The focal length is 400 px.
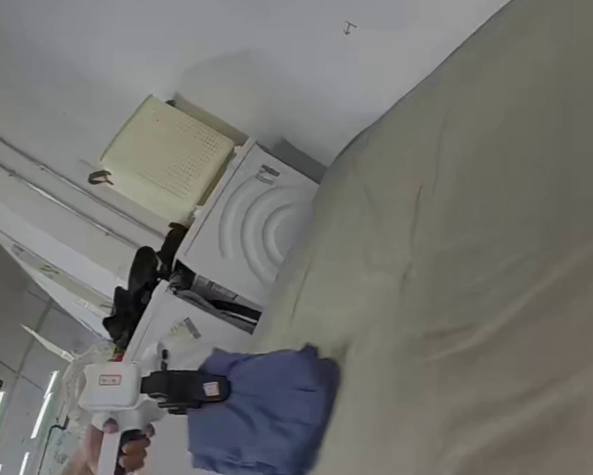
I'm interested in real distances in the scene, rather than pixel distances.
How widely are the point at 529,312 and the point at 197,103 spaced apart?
1760mm

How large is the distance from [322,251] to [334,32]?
0.737 metres

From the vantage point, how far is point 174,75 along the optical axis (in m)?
1.656

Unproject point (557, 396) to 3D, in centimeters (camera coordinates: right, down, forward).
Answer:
(13.7, 8.3, 17.2)

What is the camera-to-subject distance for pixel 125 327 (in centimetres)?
127.9

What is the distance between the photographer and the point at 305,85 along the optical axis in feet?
4.673

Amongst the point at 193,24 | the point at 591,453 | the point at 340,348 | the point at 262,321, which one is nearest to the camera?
the point at 591,453

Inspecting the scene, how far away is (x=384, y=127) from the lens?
1.105 m

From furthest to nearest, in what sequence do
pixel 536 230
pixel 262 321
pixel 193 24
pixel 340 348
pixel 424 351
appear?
pixel 193 24
pixel 262 321
pixel 340 348
pixel 424 351
pixel 536 230

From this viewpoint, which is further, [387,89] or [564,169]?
[387,89]

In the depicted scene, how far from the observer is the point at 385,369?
36.4 centimetres

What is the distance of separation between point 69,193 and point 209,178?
1.134m

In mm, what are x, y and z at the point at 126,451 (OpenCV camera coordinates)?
(-256, 277, 493)

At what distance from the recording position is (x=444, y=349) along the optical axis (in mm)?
294

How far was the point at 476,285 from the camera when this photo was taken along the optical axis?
30.0cm

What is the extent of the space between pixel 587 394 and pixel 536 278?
0.101 metres

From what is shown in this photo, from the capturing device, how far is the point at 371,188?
79.9cm

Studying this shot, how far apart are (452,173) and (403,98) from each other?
79.4cm

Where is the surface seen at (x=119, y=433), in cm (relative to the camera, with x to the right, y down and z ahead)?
(-26.5, 25.4, 50.4)

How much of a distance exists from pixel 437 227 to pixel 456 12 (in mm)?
840

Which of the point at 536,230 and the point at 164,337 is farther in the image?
the point at 164,337

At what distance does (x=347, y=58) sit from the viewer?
1.250 meters

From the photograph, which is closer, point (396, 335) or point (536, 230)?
point (536, 230)
